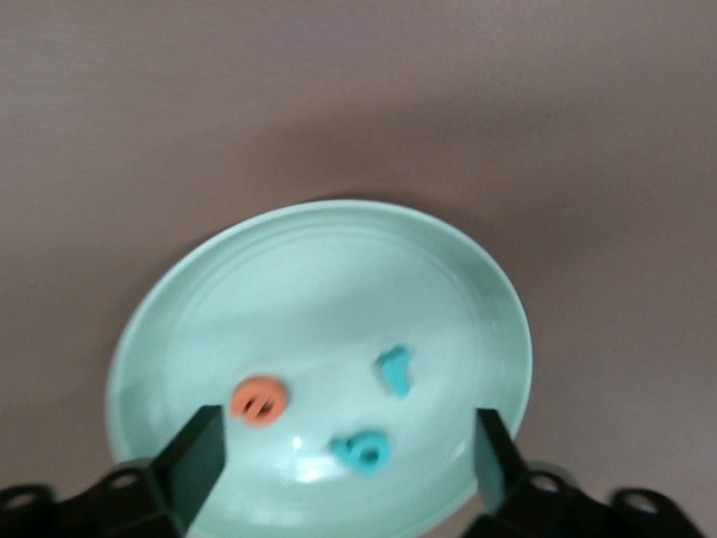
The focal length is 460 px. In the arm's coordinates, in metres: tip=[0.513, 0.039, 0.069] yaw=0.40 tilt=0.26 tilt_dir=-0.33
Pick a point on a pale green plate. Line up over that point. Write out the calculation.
Pale green plate: at (302, 293)
Going straight down, the gripper lands at: (332, 335)
Gap right in the picture ≈ -0.014 m
Gap up in the picture ≈ 0.024 m
Picture right, in the arm's axes = (cos(yaw), sin(yaw)) = (cos(0.40), sin(0.40)) = (0.921, 0.389)
Picture up, in the arm's axes = (-sin(yaw), cos(yaw)) = (-0.389, 0.921)
Move = gap right × picture right + gap up × picture up = -0.014 × (0.921, 0.389) + 0.024 × (-0.389, 0.921) = (-0.022, 0.017) m
Goal = tip + move = (0.513, 0.039) + (-0.022, 0.017) = (0.491, 0.056) m
Length of the move = √((-0.022)² + 0.017²) = 0.028 m
Lined up already (within 0.02 m)? 0.028 ≥ 0.02, so no
